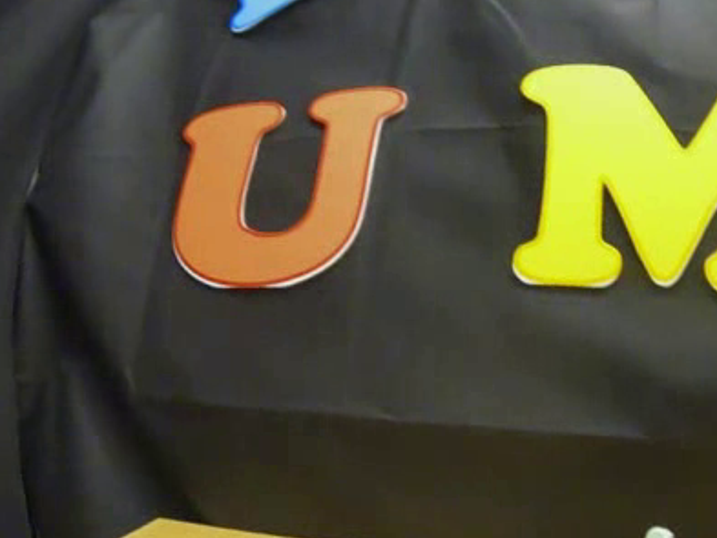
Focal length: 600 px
Q: How far into the scene is pixel (64, 438), counting from the camera in millimeters? Roughly is fine.
A: 688 millimeters
Q: How far into the scene is pixel (484, 172), counting from the camera in millimeters? Roughly is fine.
A: 625 millimeters
Q: How far into the scene is pixel (542, 33), counting from the camera in millimeters? Roughly is fine.
A: 646 millimeters
Q: How far into the scene is pixel (148, 119), counting from the camera in millimeters? Roughly is fine.
A: 774 millimeters
Q: How far into the scene is pixel (626, 175), counting from the camera in millimeters? Roughly is fine.
A: 559 millimeters
Q: How far into the scene is pixel (163, 447), counting from the camera in millimeters? Roughly is fine.
A: 655 millimeters
Q: Guess how far pixel (551, 372) is from the lens. Measure in millimeters. Roughly is fine.
A: 533 millimeters
